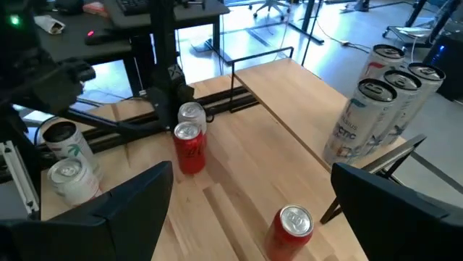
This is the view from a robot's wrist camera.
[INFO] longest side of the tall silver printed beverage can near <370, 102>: 14.9 cm
